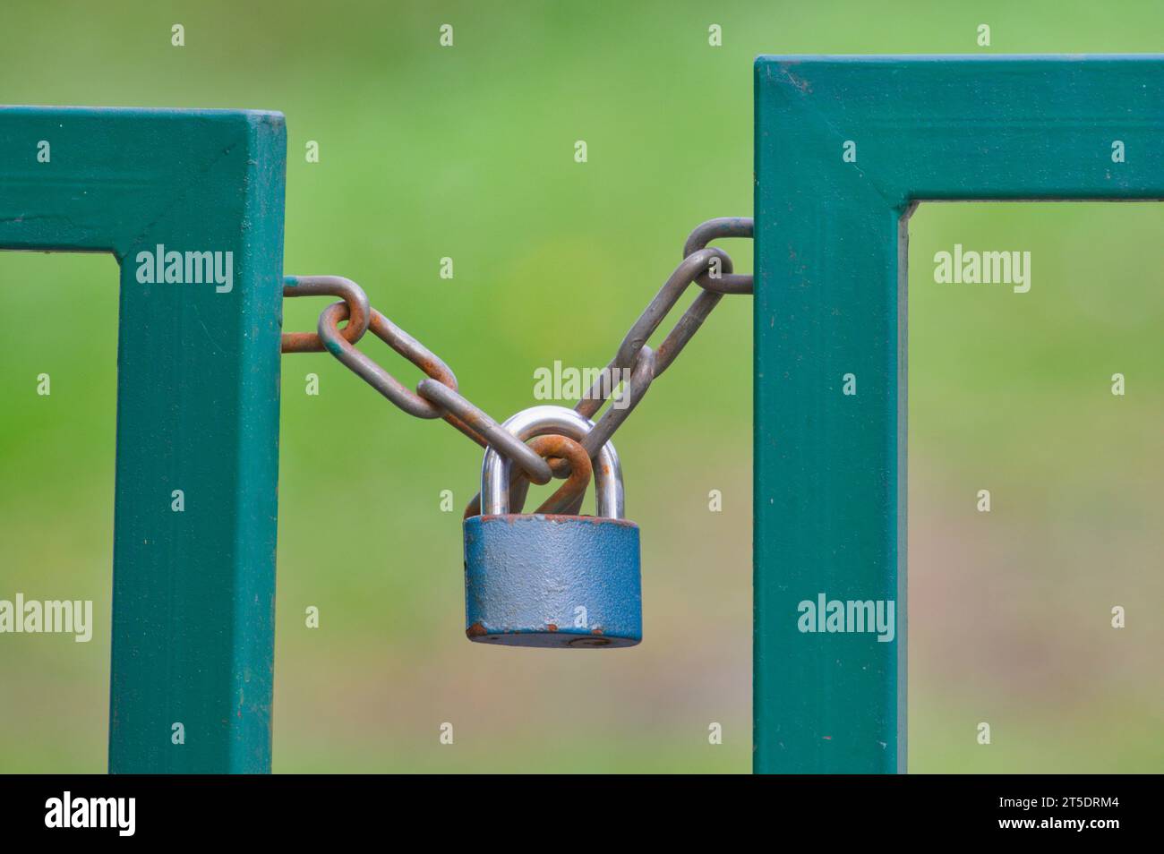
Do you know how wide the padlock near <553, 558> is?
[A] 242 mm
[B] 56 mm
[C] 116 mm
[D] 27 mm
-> B
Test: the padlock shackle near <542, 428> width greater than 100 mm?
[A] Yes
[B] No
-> B
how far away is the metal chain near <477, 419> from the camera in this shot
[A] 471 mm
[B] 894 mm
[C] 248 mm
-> B
